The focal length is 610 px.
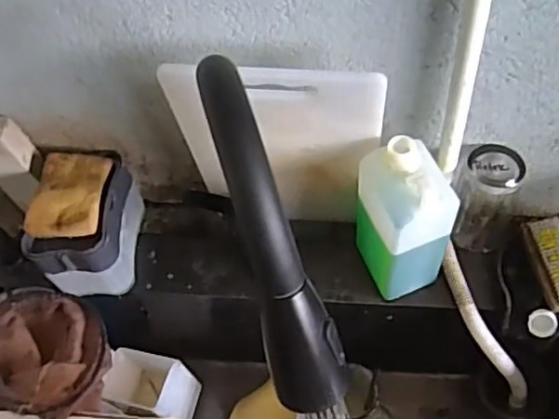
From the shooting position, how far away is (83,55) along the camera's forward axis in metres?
0.596

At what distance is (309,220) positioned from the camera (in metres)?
0.746

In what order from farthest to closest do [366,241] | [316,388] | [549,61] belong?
[366,241] > [549,61] > [316,388]

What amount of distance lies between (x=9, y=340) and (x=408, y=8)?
0.565 metres

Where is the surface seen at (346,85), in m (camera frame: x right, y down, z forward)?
(0.058, -0.105, 0.517)

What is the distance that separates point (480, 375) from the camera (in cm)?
79.5

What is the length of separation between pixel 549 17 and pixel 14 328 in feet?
2.128

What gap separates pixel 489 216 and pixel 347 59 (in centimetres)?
23.9

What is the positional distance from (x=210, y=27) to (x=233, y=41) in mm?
24

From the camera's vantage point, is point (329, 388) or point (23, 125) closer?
point (329, 388)

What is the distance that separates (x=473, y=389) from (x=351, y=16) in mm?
544

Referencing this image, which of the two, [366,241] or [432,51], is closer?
[432,51]

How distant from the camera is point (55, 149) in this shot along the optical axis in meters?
0.738

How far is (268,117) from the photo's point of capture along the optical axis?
590 millimetres

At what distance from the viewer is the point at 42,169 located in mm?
723

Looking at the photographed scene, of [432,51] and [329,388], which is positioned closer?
[329,388]

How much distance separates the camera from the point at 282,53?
0.561 meters

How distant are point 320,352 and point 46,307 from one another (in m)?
0.451

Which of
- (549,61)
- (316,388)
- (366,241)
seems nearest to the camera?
(316,388)

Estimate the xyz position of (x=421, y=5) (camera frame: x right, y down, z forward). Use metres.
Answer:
(0.117, -0.167, 0.495)

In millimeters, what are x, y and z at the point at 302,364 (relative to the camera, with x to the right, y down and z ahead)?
(16, 99, 391)

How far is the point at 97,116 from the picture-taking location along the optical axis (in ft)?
2.217

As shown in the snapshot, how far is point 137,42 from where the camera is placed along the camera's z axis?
570mm
